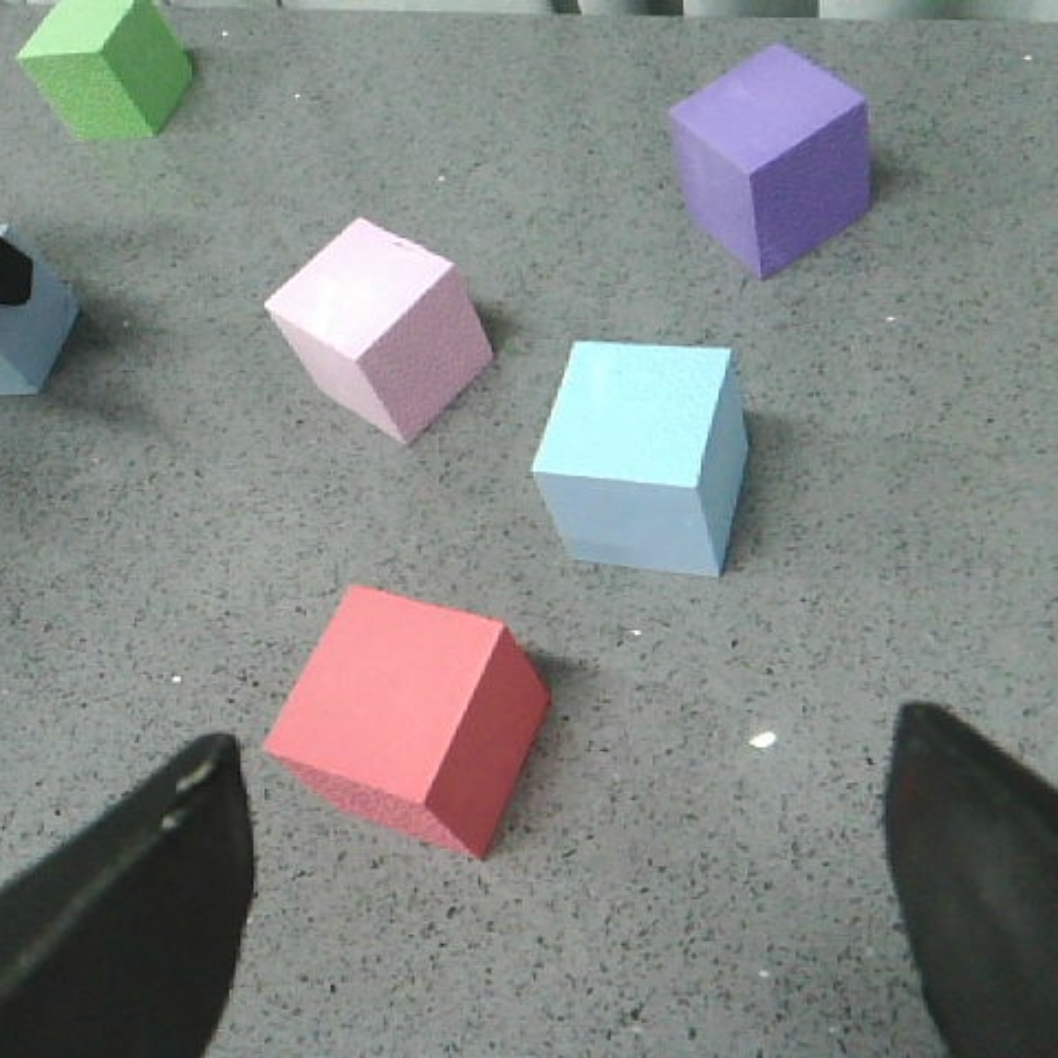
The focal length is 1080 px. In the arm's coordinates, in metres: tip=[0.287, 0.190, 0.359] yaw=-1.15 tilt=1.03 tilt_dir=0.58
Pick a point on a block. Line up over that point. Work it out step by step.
Block: at (772, 137)
Where the gripper would land: below the image
Offset right in the image ≈ 0.043 m
Offset up in the image ≈ 0.340 m
Image right, in the arm's axes = (cos(yaw), sin(yaw)) = (cos(-1.15), sin(-1.15)) = (0.408, -0.913)
Image up, in the arm's axes = (-sin(yaw), cos(yaw)) = (0.913, 0.408)
Move = offset right × image right + offset up × image up = 0.043 × (0.408, -0.913) + 0.340 × (0.913, 0.408) = (0.328, 0.099) m
Target = tip + move = (0.287, 0.190) + (0.328, 0.099) = (0.615, 0.289) m
Distance to move = √(0.328² + 0.099²) = 0.343 m
Lined up to begin with (within 0.02 m)? 0.343 ≥ 0.02, so no
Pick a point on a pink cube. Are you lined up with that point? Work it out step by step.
Pink cube: at (380, 320)
Where the gripper would land: below the image
Offset right in the image ≈ -0.123 m
Offset up in the image ≈ 0.279 m
Image right, in the arm's axes = (cos(yaw), sin(yaw)) = (cos(-1.15), sin(-1.15)) = (0.408, -0.913)
Image up, in the arm's axes = (-sin(yaw), cos(yaw)) = (0.913, 0.408)
Move = offset right × image right + offset up × image up = -0.123 × (0.408, -0.913) + 0.279 × (0.913, 0.408) = (0.205, 0.226) m
Target = tip + move = (0.287, 0.190) + (0.205, 0.226) = (0.492, 0.416) m
Distance to move = √(0.205² + 0.226²) = 0.305 m
Lined up (within 0.02 m)? 0.305 ≥ 0.02, so no
